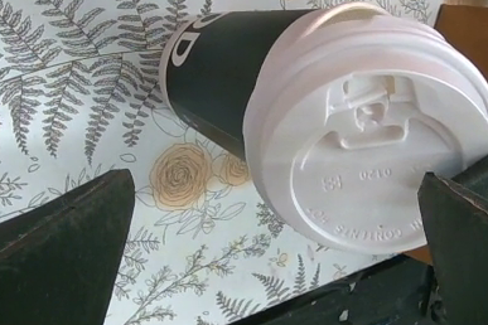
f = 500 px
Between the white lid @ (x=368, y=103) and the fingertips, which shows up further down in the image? the fingertips
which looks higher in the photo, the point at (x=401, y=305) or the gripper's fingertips the gripper's fingertips
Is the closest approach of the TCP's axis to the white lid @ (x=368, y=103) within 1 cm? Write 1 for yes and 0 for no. 0
